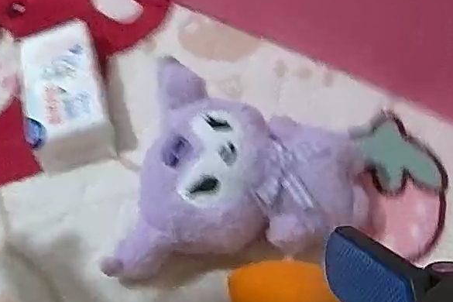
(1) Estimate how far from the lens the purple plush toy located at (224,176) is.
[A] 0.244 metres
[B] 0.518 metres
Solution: [A] 0.244 metres
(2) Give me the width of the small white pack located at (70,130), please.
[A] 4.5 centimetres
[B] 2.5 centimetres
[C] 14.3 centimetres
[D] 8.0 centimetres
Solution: [A] 4.5 centimetres
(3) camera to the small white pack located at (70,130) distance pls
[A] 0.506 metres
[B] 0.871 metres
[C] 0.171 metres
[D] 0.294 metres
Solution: [D] 0.294 metres
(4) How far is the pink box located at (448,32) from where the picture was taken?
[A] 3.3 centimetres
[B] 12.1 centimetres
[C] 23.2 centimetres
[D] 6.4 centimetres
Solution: [C] 23.2 centimetres
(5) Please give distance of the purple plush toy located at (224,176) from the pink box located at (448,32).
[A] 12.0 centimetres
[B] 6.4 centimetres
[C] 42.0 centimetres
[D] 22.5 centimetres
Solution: [A] 12.0 centimetres
